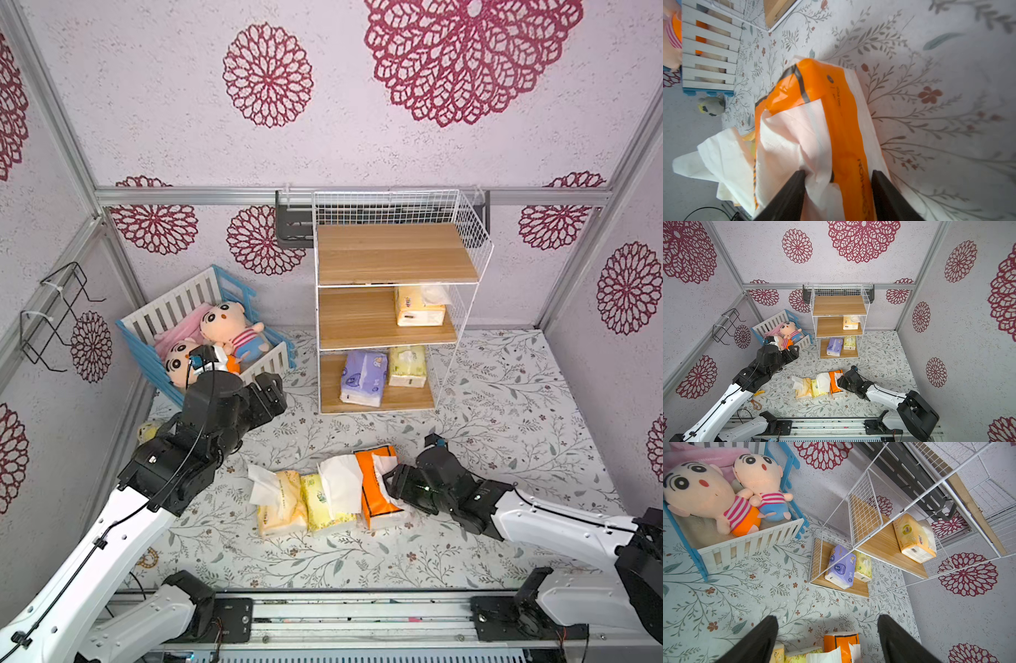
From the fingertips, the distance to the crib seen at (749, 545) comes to 32.3 centimetres.
